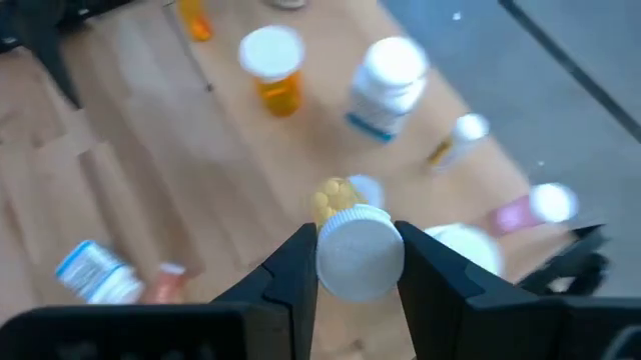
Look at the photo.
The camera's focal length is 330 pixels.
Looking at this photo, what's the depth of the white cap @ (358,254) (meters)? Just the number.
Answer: 0.089
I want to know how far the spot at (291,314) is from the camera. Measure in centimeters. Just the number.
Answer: 6.1
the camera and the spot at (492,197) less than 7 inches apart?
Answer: No.
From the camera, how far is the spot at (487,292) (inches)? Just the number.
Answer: 2.4
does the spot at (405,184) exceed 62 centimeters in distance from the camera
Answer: No.
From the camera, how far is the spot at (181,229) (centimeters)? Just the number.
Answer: 41.5
